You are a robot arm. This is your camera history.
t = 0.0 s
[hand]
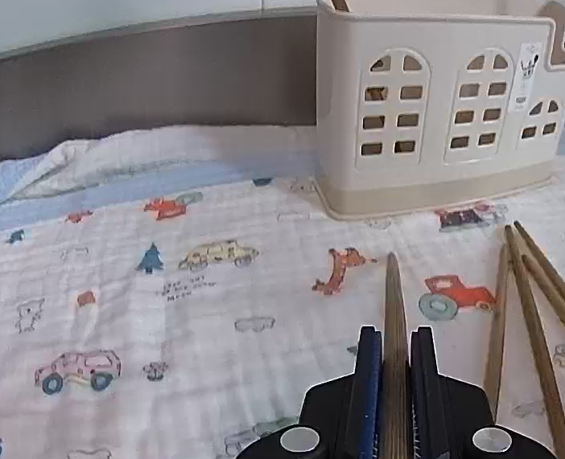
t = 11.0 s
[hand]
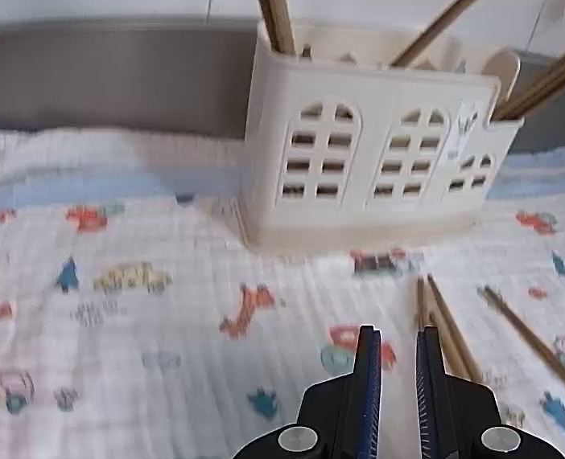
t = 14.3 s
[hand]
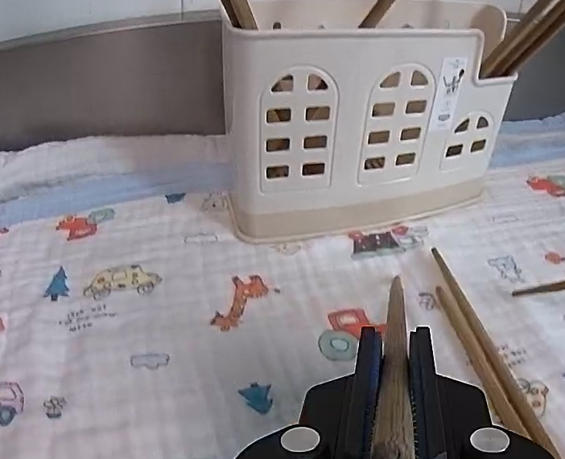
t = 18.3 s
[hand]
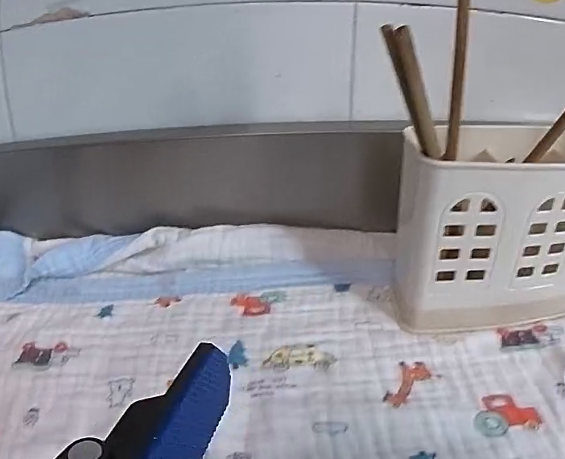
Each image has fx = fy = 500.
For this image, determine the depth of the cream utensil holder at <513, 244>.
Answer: 31.4 cm
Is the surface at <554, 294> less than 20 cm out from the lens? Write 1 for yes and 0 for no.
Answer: 0
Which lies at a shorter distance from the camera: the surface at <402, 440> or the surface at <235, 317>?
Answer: the surface at <402, 440>
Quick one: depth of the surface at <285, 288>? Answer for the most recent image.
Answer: 41.1 cm
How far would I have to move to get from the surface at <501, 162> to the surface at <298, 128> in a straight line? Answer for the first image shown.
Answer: 17.6 cm
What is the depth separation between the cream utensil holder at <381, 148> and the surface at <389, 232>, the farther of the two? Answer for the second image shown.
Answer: 5.5 cm
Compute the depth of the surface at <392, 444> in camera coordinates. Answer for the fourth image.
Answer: 27.4 cm
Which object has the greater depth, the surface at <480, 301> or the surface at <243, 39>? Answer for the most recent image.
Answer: the surface at <243, 39>
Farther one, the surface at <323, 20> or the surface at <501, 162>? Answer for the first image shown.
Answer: the surface at <501, 162>
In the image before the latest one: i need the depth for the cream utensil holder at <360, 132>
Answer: 28.8 cm
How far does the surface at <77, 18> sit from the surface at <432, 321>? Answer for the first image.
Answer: 35.7 cm
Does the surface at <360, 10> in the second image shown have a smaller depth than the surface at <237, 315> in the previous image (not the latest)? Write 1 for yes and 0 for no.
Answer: 0
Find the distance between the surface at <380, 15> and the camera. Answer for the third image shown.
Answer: 23.9 cm
